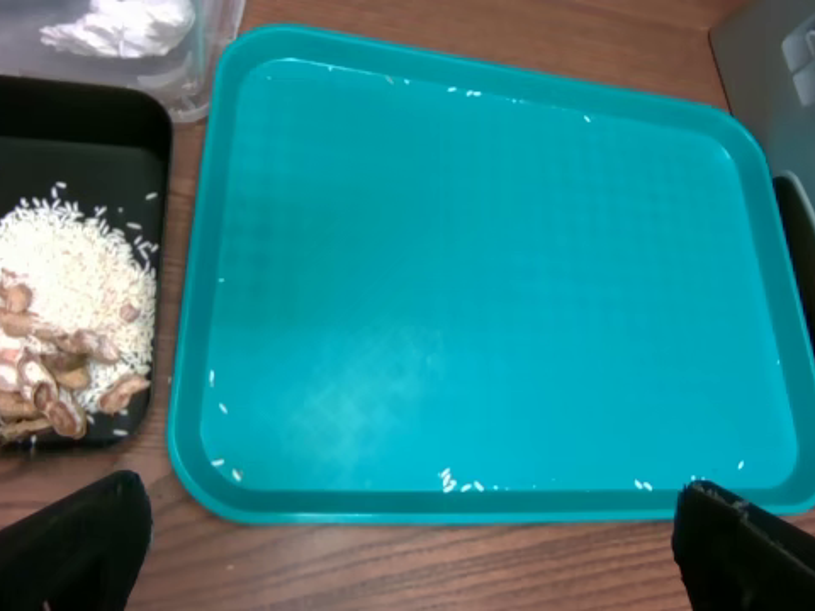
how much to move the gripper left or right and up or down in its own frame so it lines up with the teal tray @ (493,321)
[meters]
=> right by 0.049 meters / down by 0.087 meters
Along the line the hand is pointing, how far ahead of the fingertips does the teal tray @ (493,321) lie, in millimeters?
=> 233 millimeters
